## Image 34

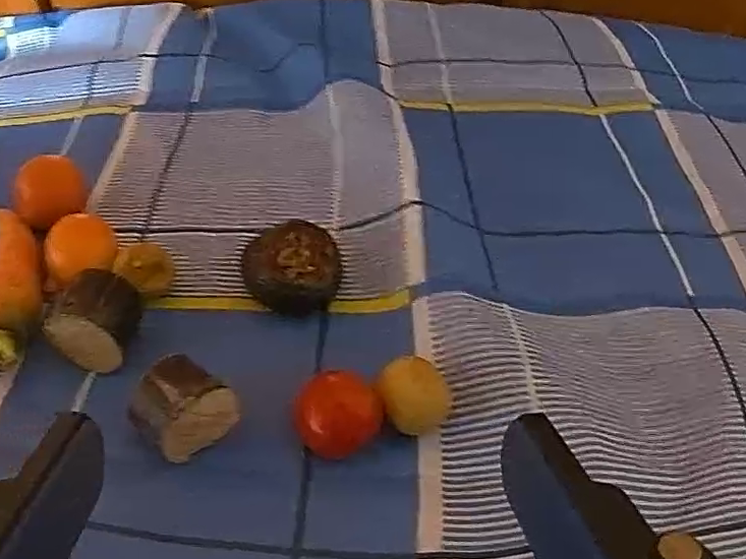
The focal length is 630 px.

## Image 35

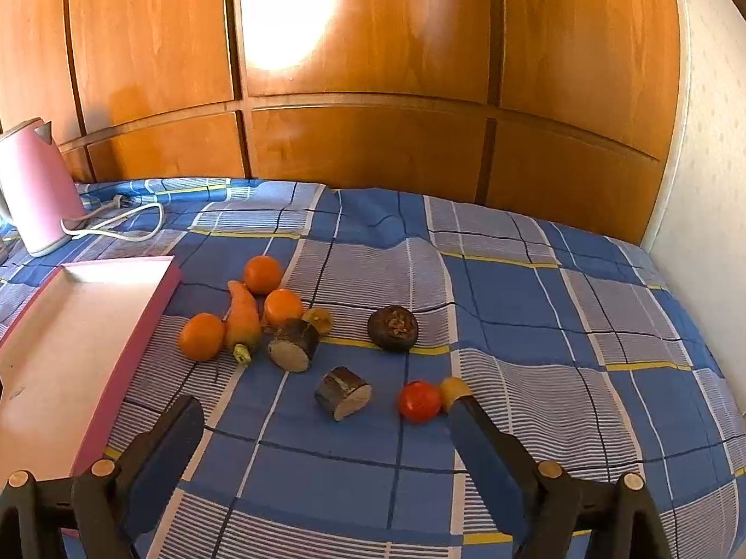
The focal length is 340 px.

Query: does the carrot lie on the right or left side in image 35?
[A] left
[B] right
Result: [A] left
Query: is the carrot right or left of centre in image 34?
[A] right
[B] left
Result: [B] left
